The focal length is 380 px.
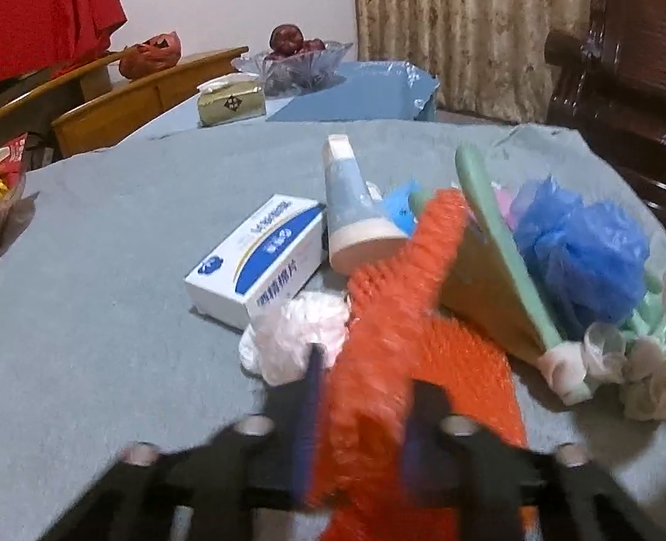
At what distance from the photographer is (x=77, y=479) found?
15.0cm

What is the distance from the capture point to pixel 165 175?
452mm

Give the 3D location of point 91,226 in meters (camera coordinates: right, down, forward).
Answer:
(-0.288, -0.051, 0.378)

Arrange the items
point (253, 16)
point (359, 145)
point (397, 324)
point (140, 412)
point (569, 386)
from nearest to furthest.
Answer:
point (397, 324), point (569, 386), point (140, 412), point (359, 145), point (253, 16)

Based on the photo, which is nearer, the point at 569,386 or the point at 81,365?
the point at 569,386

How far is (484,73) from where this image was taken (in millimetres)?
1882

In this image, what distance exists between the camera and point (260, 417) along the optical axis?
0.082 meters

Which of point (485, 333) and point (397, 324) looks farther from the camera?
point (485, 333)

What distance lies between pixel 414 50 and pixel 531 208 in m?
2.383

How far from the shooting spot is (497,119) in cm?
197.9

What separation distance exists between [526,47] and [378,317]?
222.0 cm

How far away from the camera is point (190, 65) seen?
3.925 feet

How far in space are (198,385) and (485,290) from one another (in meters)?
0.166

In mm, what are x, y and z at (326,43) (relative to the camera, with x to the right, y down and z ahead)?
(-23, -535, 774)

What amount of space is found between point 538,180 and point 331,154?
0.226m

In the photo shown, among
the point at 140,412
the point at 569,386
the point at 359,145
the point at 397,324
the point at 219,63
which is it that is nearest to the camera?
the point at 397,324

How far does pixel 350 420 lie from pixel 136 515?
0.188 feet

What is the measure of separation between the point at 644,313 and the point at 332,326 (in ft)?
0.596

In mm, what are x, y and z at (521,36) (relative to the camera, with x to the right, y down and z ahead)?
(1029, -1309, 1602)

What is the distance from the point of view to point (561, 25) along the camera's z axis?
1398mm

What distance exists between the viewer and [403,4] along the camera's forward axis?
1926 mm

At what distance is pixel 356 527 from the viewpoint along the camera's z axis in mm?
99
